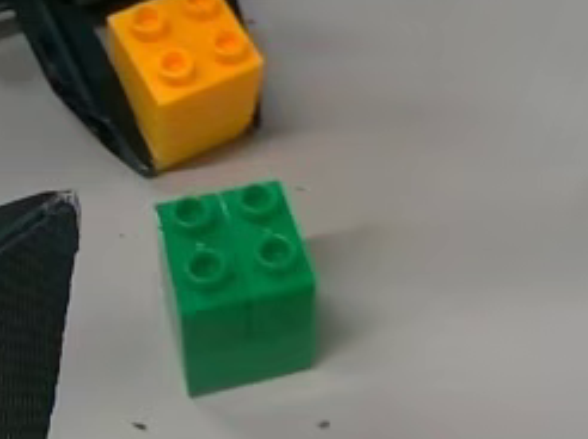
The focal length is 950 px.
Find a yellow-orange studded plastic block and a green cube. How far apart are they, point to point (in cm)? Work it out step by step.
Yellow-orange studded plastic block: at (185, 58), depth ≈ 25.3 cm
Green cube: at (233, 249), depth ≈ 21.8 cm
Gap across the image ≈ 4.9 cm
Depth gap = 25.3 − 21.8 = 3.5 cm
Total distance = √(gap across the image² + depth gap²) = √(4.9² + 3.5²) = 6.0 cm
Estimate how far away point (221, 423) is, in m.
0.22
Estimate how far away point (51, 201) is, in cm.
9.4
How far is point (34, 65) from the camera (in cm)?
29.5
